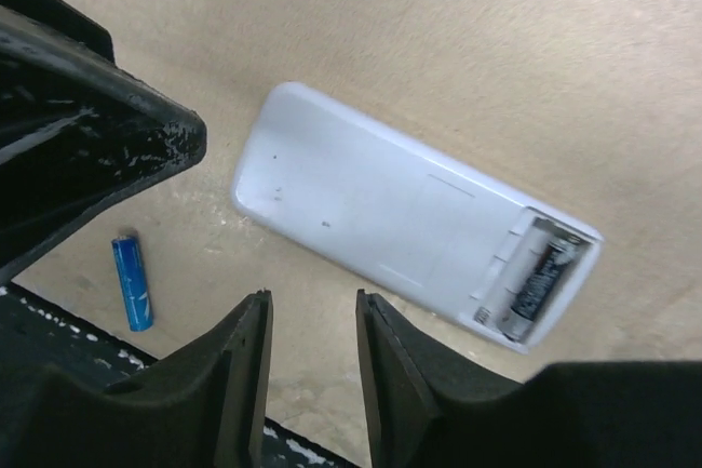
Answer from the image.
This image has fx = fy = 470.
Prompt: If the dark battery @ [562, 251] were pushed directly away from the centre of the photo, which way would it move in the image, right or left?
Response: right

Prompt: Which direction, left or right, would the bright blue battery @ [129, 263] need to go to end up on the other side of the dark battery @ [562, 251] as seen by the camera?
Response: right

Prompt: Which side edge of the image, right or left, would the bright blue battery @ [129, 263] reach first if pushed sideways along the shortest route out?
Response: left

